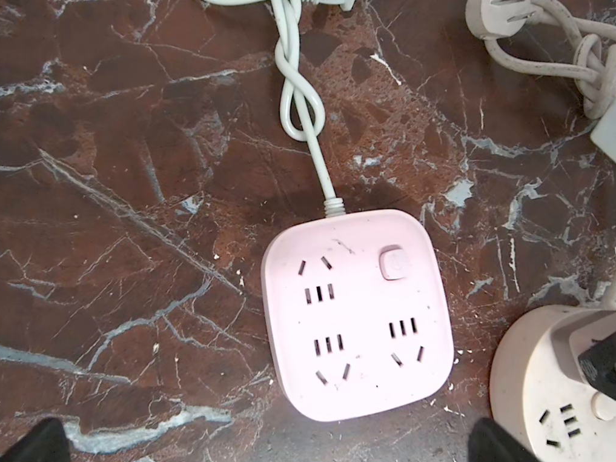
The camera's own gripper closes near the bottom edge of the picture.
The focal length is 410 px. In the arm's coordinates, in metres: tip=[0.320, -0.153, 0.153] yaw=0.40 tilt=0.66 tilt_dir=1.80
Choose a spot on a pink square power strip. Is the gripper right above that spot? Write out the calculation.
Pink square power strip: at (357, 313)
Going straight down, the gripper lands at: (232, 355)
Error right in the image: about 0.064 m
Error up in the image: about 0.023 m
Image right, in the arm's axes = (cos(yaw), sin(yaw)) = (cos(0.40), sin(0.40)) = (0.921, 0.389)
Image up, in the arm's axes = (-sin(yaw), cos(yaw)) = (-0.389, 0.921)
Move = error right * image right + error up * image up = 0.064 * (0.921, 0.389) + 0.023 * (-0.389, 0.921) = (0.050, 0.046) m
Goal = tip + move = (0.320, -0.153) + (0.050, 0.046) = (0.370, -0.107) m
Length of the move = sqrt(0.050^2 + 0.046^2) = 0.068 m
Lined up (within 0.02 m)? 0.068 >= 0.02, so no
